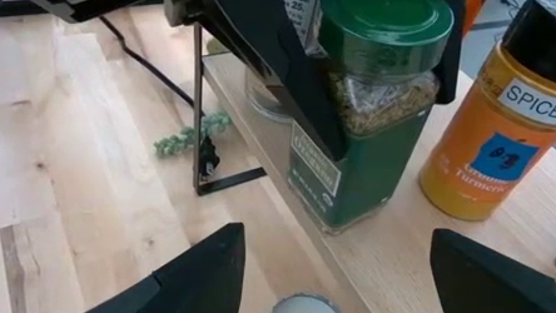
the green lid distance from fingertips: 3 in
